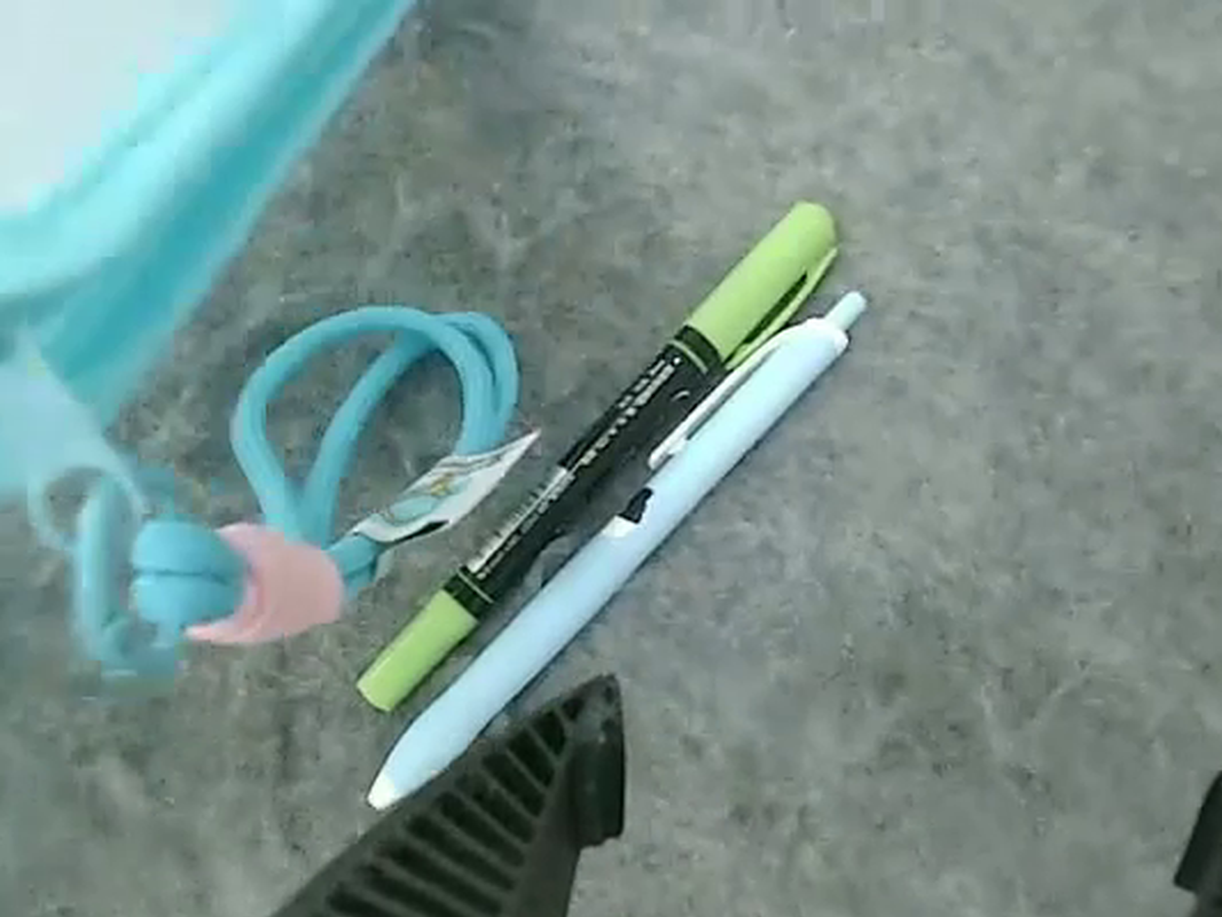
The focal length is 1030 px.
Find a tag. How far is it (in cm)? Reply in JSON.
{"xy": [455, 487], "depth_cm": 19.5}
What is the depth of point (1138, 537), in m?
0.23
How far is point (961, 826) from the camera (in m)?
0.21
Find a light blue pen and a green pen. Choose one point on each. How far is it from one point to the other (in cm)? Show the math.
Light blue pen: at (737, 418), depth ≈ 21.9 cm
Green pen: at (787, 264), depth ≈ 22.7 cm
Difference in the image plane ≈ 3.6 cm
Depth difference = 22.7 − 21.9 = 0.8 cm
Straight-line distance = √(difference in the image plane² + depth difference²) = √(3.6² + 0.8²) = 3.7 cm
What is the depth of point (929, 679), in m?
0.22
